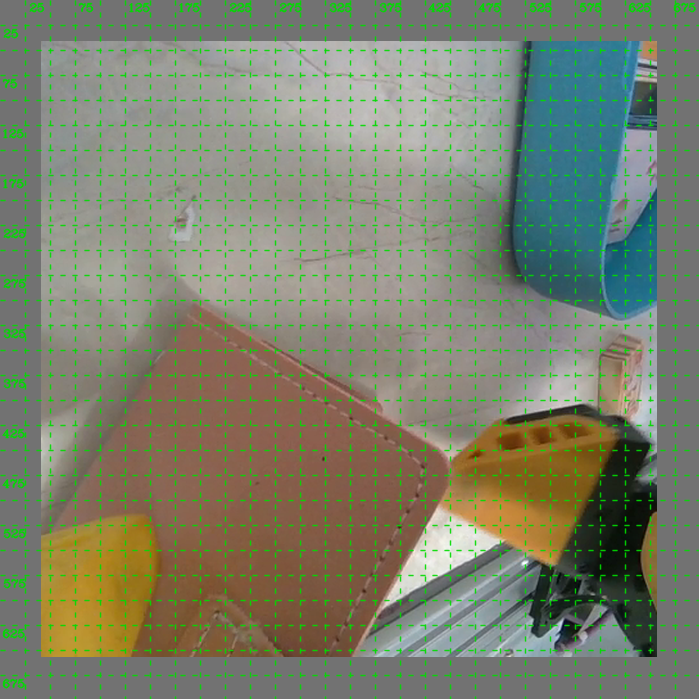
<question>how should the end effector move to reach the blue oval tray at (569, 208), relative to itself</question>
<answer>right 6.0 cm; up 4.0 cm; forward 11.1 cm</answer>
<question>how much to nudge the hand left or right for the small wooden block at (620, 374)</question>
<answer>right 13.7 cm</answer>
